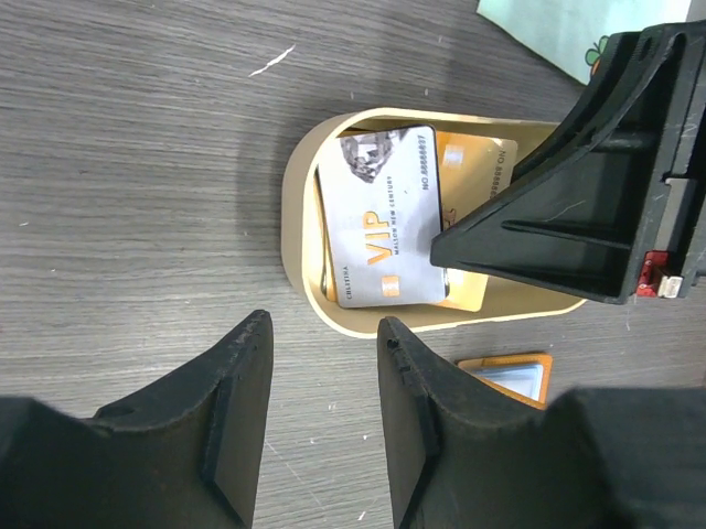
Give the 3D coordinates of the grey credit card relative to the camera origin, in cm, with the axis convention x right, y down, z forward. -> (2.1, -4.5, 21.3)
